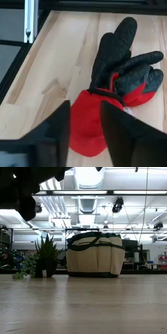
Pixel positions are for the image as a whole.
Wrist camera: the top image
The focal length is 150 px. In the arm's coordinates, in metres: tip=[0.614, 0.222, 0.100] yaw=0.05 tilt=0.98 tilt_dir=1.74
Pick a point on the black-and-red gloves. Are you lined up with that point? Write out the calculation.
Black-and-red gloves: at (121, 74)
Going straight down, the gripper lands at: (93, 127)
Error right in the picture ~ 0.037 m
Error up in the picture ~ 0.065 m
Picture right, in the arm's axes = (cos(yaw), sin(yaw)) = (cos(0.05), sin(0.05)) = (0.999, 0.050)
Picture up, in the arm's axes = (-sin(yaw), cos(yaw)) = (-0.050, 0.999)
Move = error right * picture right + error up * picture up = 0.037 * (0.999, 0.050) + 0.065 * (-0.050, 0.999) = (0.034, 0.067) m
Goal = tip + move = (0.614, 0.222) + (0.034, 0.067) = (0.648, 0.289) m
Length of the move = sqrt(0.034**2 + 0.067**2) = 0.075 m
Lined up (within 0.02 m)? 0.075 >= 0.02, so no
